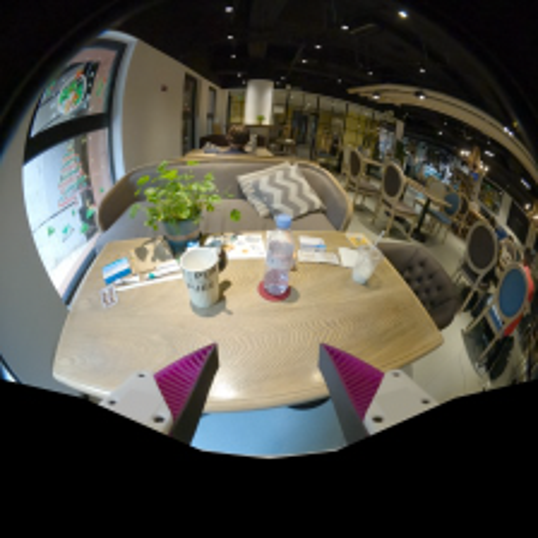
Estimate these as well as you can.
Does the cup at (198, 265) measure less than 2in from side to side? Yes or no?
no
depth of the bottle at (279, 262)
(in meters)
Depth: 0.497m.
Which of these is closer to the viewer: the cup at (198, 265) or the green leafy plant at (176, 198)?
That would be the cup.
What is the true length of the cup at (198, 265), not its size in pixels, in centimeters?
Roughly 14.2cm at its longest.
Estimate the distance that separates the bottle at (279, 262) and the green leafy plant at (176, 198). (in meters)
Looks like 0.375m.
